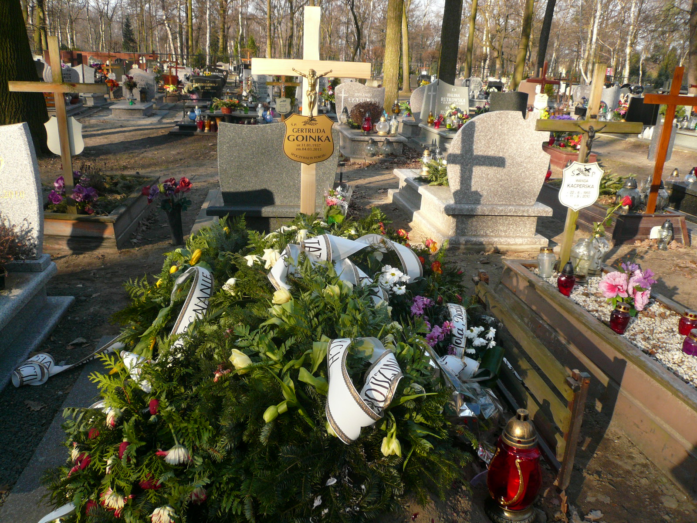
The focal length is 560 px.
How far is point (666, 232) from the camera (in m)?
5.438
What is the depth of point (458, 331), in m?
2.510
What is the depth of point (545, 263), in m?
3.702
